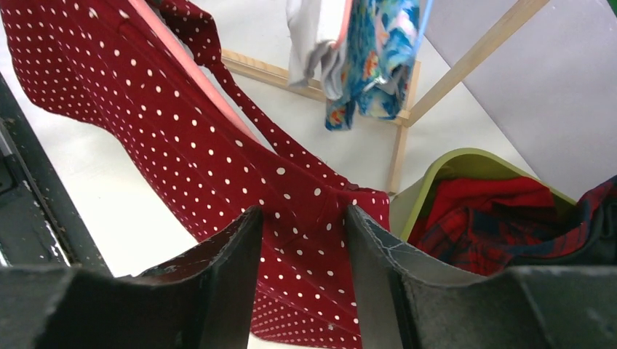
Compare the depth of pixel (x=234, y=151) and pixel (x=387, y=256). Which is farther?

Pixel (x=234, y=151) is further away.

Looking at this photo, what's the depth of pixel (x=223, y=287)? Give it in cm. Round it.

Roughly 8 cm.

Estimate the distance from the camera to pixel (x=543, y=171). Give it in cm. Round it.

Its depth is about 59 cm.

Quick one: depth of pixel (x=62, y=159)? Give it in cm. Round it.

It's about 47 cm away.

How far are pixel (x=234, y=151) and pixel (x=62, y=159) from each other? Give it in cm. Round it.

It's about 47 cm.

